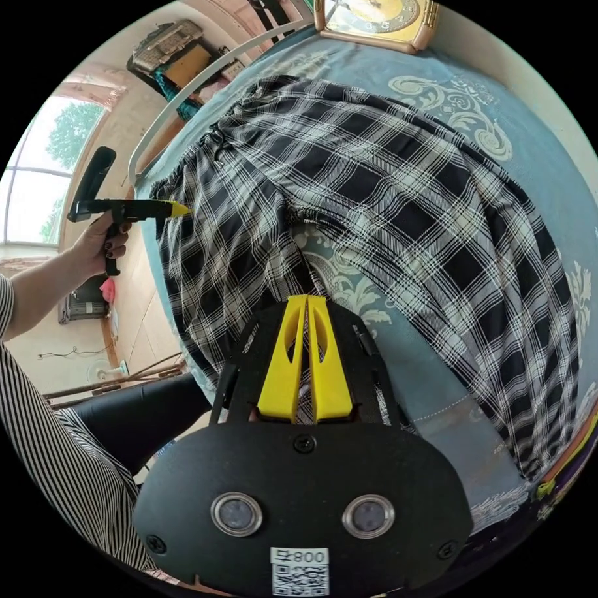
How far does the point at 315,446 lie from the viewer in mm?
42

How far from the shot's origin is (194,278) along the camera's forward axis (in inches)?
10.22

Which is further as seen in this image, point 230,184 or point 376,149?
point 230,184

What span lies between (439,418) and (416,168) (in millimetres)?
284

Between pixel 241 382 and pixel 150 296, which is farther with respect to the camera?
pixel 150 296

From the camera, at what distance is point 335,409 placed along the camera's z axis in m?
0.06

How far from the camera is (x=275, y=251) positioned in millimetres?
205

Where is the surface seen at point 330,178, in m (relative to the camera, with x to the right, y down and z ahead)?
(0.035, -0.140, 0.184)

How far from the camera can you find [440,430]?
0.462 ft

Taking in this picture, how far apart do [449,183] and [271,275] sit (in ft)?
0.76

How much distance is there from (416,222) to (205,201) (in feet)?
0.99

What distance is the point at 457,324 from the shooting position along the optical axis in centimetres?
14.3

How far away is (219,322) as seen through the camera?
0.792 ft

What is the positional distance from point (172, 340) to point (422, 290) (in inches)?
56.50

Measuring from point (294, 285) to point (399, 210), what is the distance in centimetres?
13.9

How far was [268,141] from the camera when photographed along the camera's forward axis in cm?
21.1

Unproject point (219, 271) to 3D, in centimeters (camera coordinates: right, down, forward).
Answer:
(-11.2, -3.9, 24.1)

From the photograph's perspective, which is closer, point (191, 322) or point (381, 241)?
point (381, 241)

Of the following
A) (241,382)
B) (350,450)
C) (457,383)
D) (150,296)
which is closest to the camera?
(350,450)

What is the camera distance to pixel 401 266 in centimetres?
16.3

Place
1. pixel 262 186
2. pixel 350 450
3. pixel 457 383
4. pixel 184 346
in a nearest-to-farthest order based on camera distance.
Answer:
pixel 350 450 < pixel 457 383 < pixel 262 186 < pixel 184 346

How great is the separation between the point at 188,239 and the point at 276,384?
0.29m

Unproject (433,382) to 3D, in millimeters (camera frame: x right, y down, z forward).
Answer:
(145, 90, 151)
